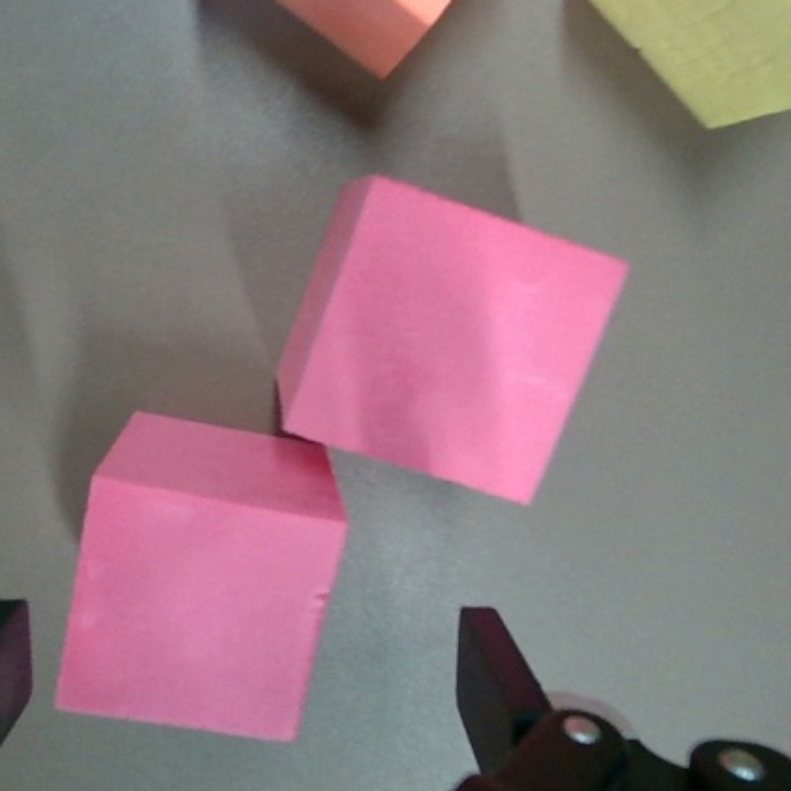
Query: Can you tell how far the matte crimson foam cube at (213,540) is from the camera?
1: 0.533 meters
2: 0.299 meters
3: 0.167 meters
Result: 3
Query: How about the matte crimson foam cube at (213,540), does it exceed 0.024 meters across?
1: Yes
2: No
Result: 1
